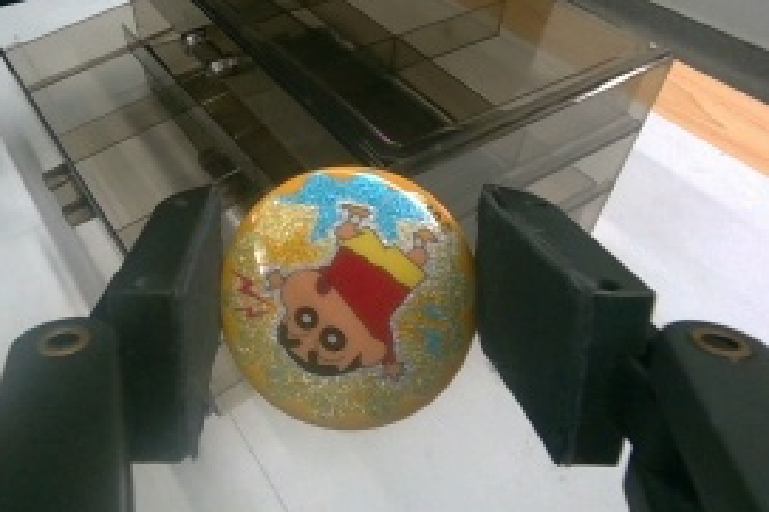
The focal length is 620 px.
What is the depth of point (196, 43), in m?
0.257
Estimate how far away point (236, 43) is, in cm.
23.2
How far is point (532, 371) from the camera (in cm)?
7.9
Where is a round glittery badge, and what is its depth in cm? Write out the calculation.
Pixel: (349, 272)
Edges: (221, 298), (473, 298)
Size in the image = 473 - 221 = 252 px
Physical size: about 3.7 cm
Distance from the camera = focal length * physical size / size in the image = 620 * 3.7 / 252 = 9.1 cm
